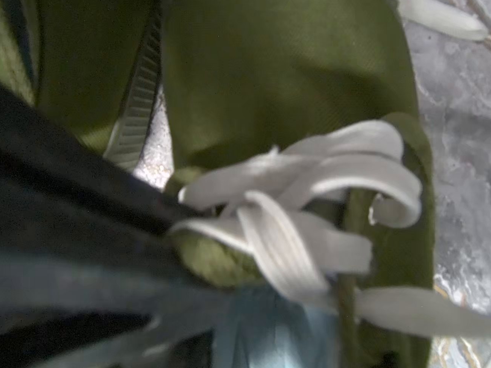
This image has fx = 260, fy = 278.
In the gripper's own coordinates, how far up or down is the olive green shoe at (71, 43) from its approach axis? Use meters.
Move the gripper 0.085 meters up.
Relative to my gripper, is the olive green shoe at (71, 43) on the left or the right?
Left for the olive green shoe at (71, 43).
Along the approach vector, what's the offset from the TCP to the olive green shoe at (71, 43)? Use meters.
0.047 meters forward.
